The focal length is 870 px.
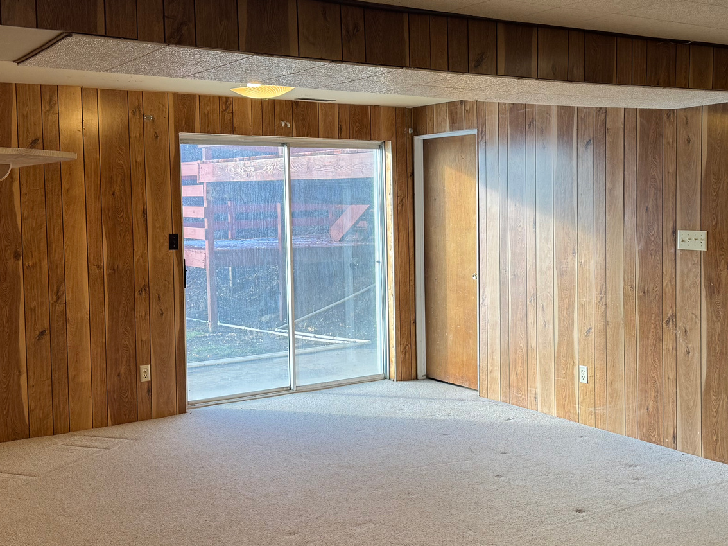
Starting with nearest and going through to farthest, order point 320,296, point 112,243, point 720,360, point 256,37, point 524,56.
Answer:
point 256,37
point 524,56
point 720,360
point 112,243
point 320,296

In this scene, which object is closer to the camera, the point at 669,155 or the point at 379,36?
the point at 379,36

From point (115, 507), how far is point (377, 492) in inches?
49.6

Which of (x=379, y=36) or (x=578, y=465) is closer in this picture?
(x=379, y=36)

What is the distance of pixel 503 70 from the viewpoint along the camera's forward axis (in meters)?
3.44

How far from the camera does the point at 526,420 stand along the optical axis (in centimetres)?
569

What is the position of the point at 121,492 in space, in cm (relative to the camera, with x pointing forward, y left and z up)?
(452, 121, -110)

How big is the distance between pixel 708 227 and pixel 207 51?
3067mm

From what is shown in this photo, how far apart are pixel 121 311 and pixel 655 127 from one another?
3.57m

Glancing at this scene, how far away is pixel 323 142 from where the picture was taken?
21.9ft

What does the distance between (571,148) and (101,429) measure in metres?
3.53

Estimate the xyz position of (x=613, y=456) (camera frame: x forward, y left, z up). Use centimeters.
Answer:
(486, -140, -103)

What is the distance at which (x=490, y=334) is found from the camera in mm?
6343

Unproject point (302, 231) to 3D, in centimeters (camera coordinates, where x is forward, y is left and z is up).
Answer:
(666, 46, 32)

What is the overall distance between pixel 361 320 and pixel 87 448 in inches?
96.9

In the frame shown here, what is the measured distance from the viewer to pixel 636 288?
5134 millimetres

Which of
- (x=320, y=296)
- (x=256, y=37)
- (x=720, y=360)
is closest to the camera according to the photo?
(x=256, y=37)

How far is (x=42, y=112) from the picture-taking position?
5486mm

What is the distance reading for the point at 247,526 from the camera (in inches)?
158

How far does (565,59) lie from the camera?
11.8 feet

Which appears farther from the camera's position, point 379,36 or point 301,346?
point 301,346

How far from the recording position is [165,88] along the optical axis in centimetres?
570

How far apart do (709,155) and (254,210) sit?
10.6 ft
